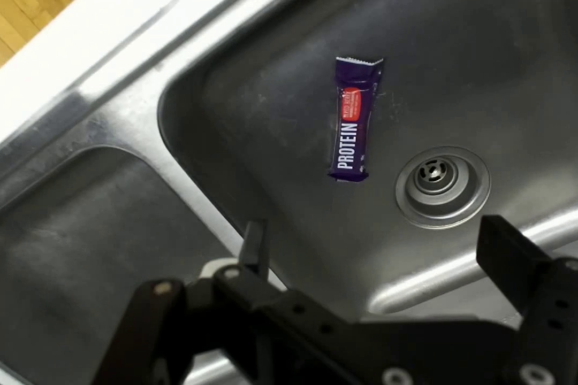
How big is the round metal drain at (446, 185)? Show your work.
Real span ≈ 10.9 cm
Endpoints: (397, 202), (488, 172)
Span in pixels = √((488 − 397)² + (202 − 172)²) = 96 px
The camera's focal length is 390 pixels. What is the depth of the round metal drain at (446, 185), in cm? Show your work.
Depth = focal length × real span / span in pixels = 390 × 10.9 / 96 = 44.3 cm
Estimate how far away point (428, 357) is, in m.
0.086
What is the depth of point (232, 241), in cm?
37.1
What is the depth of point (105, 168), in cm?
48.4
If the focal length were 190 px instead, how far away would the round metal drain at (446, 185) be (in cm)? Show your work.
Depth = focal length × real span / span in pixels = 190 × 10.9 / 96 = 21.6 cm
